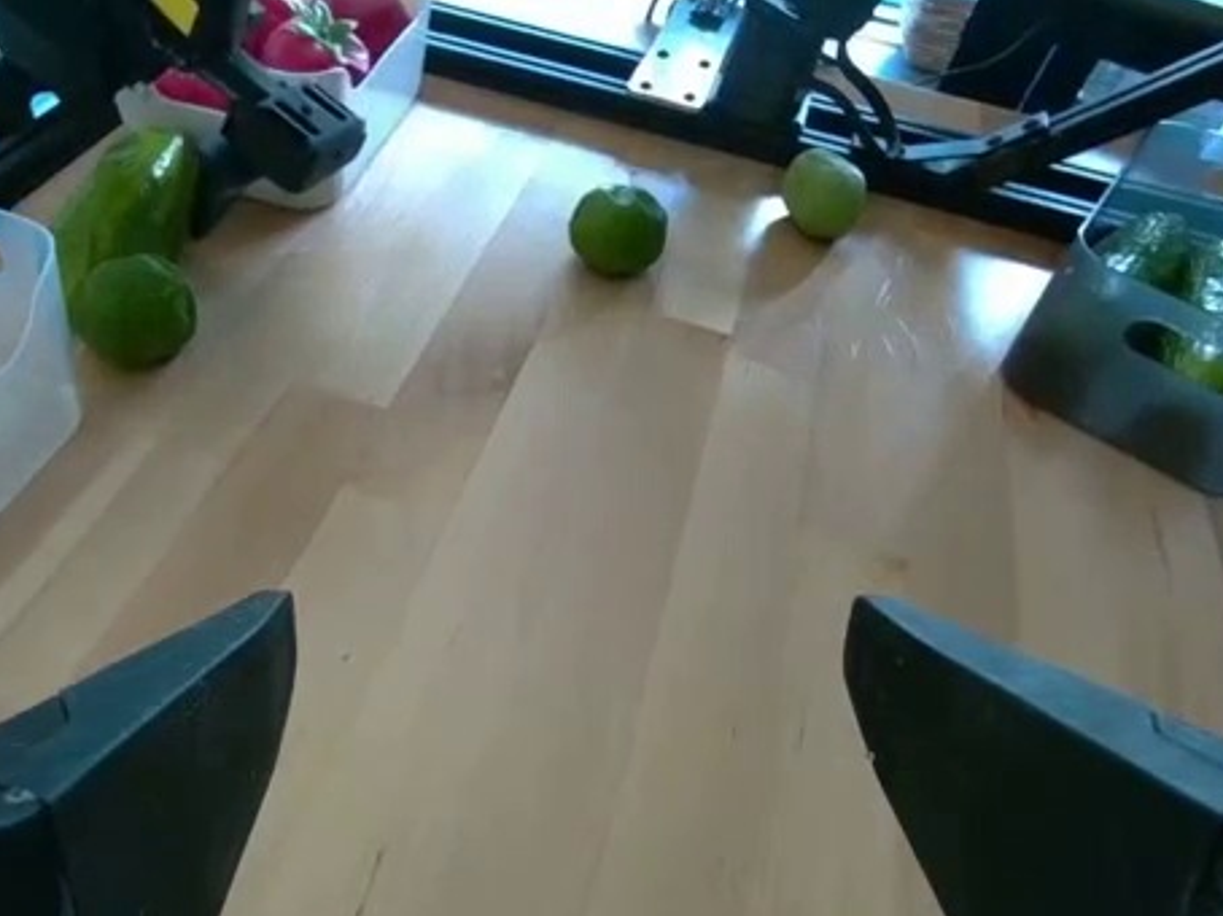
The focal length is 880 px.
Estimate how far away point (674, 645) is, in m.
0.34
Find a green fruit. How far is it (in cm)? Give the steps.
Position in the image: (620, 222)
Edges: (569, 231), (666, 231)
Apparent size = 666 − 569 = 97 px
Real size ≈ 5.1 cm
Depth = focal length × real size / apparent size = 880 × 5.1 / 97 = 46.3 cm
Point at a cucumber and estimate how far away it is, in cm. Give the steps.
Position in the image: (1146, 249)
Edges: (1116, 230), (1185, 259)
Apparent size = √((1185 − 1116)² + (259 − 230)²) = 75 px
Real size ≈ 4.1 cm
Depth = focal length × real size / apparent size = 880 × 4.1 / 75 = 48.1 cm
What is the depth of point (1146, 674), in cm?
34.9
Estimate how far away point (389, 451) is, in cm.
38.2
